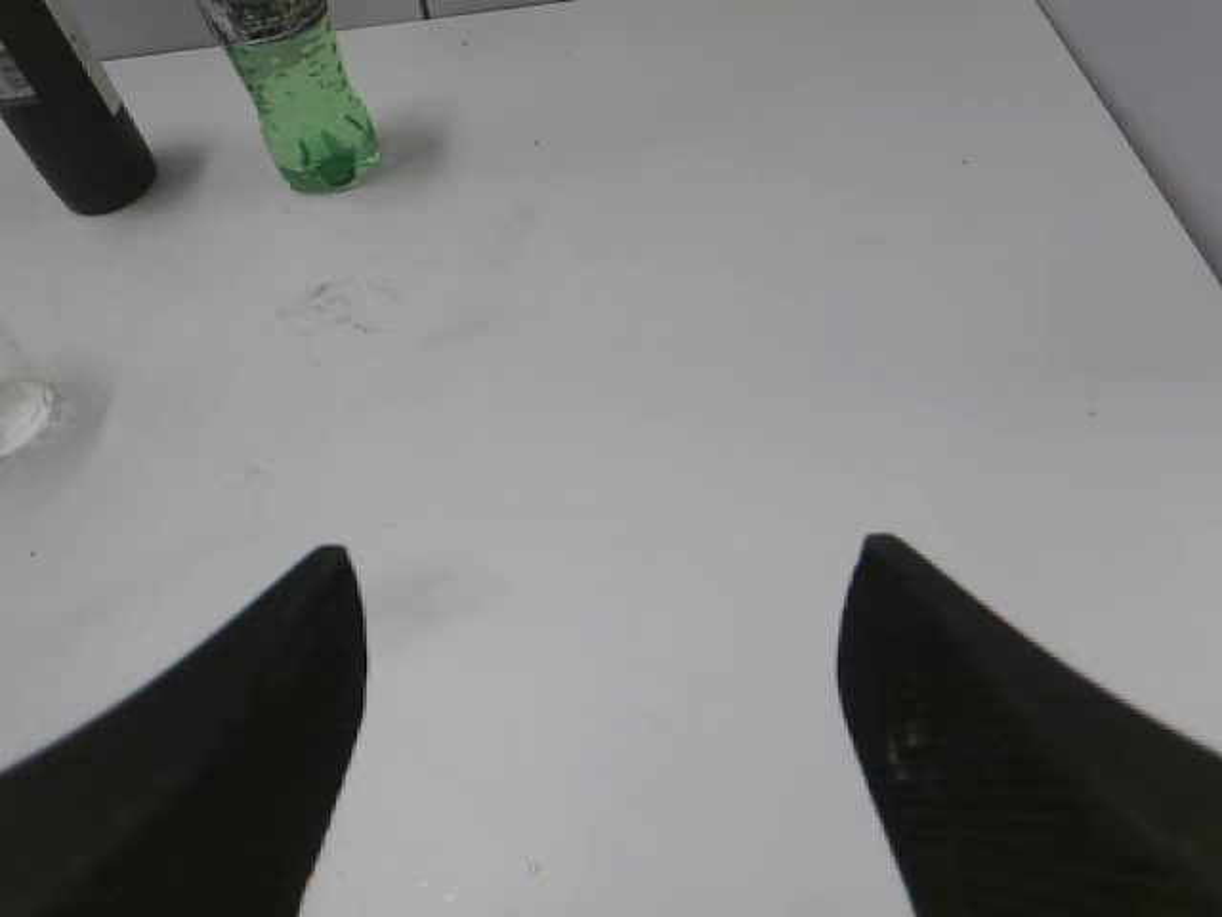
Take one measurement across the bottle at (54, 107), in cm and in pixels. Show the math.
Actual size ≈ 5.7 cm
Opposite edges: (12, 131), (107, 78)
Size in pixels = sqrt((107 - 12)^2 + (131 - 78)^2) = 109 px
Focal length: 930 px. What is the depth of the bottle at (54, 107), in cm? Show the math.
Distance = focal length * actual size / size in pixels = 930 * 5.7 / 109 = 48.6 cm
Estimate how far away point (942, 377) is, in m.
0.418
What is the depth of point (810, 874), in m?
0.304
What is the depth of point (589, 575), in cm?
37.5
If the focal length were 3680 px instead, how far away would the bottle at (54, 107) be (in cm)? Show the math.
Distance = focal length * actual size / size in pixels = 3680 * 5.7 / 109 = 192.4 cm
